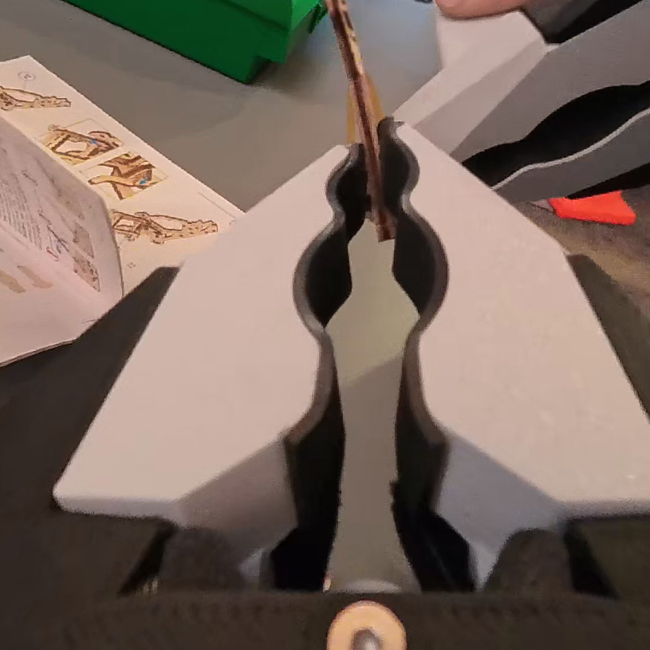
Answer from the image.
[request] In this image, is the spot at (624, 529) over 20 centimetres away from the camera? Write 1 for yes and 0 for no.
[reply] 0
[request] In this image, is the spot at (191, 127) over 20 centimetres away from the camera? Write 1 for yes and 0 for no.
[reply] 1
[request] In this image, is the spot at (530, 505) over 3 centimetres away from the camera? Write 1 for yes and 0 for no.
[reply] 1
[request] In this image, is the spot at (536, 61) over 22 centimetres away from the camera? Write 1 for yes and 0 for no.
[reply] 0
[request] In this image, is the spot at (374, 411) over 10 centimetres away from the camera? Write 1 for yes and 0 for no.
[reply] 1
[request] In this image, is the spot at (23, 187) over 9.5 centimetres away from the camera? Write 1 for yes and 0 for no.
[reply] 1
